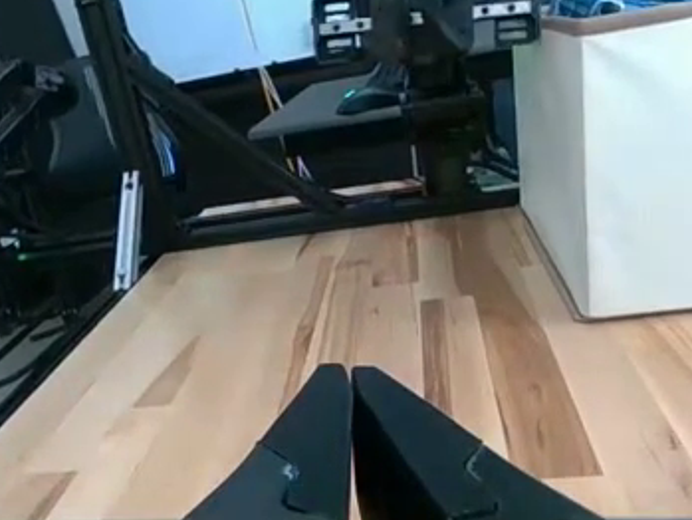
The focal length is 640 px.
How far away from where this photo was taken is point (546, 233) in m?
0.591

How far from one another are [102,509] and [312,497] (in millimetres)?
346

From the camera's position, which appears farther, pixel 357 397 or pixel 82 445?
pixel 82 445

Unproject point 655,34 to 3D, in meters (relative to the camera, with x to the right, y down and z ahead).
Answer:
(0.175, -0.128, 0.382)

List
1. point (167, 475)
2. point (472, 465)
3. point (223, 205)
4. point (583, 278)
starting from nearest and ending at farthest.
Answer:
point (472, 465) < point (167, 475) < point (583, 278) < point (223, 205)

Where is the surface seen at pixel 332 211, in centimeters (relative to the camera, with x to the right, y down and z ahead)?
(-1.9, -5.9, 78.8)

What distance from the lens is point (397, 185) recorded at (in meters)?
0.829

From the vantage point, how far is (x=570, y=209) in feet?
1.551

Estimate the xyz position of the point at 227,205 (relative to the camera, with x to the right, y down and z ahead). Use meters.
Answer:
(-0.170, -0.077, 0.905)

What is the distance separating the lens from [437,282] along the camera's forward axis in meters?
0.581

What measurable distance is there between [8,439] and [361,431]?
0.443 m

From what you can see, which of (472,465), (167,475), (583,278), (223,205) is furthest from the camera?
(223,205)

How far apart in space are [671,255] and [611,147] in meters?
0.085

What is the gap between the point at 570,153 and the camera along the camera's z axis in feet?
1.483

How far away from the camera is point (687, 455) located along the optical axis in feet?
1.087

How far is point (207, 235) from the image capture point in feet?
2.628

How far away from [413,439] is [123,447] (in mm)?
383

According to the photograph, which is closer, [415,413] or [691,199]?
[415,413]

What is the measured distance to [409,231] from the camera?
28.67 inches

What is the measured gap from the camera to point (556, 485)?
12.80 inches

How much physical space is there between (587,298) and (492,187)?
32.0 cm

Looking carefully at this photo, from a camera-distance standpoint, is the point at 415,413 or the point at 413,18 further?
the point at 413,18

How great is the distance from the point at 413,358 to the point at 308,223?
1.159 ft
